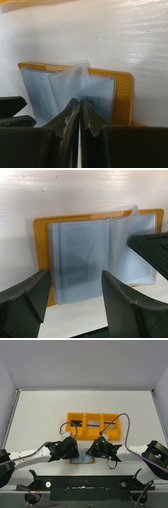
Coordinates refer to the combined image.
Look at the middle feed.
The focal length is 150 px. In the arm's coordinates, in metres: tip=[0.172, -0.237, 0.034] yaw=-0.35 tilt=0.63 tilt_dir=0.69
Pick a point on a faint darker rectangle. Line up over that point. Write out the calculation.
Faint darker rectangle: pixel (75, 273)
Spot straight below the gripper: (71, 267)
Offset right in the picture ≈ 0.004 m
Offset up in the picture ≈ -0.008 m
Picture right, in the arm's axes = (cos(yaw), sin(yaw)) = (cos(-0.35), sin(-0.35)) = (0.939, -0.343)
Picture up, in the arm's axes = (-sin(yaw), cos(yaw)) = (0.343, 0.939)
Move = offset right × picture right + offset up × picture up = 0.004 × (0.939, -0.343) + (-0.008) × (0.343, 0.939) = (0.001, -0.009) m
Target = tip + move = (0.172, -0.237) + (0.001, -0.009) = (0.173, -0.246) m
Distance to move = √(0.001² + (-0.009)²) = 0.009 m
Lined up before moving (within 0.02 m)? 0.009 < 0.02, so yes
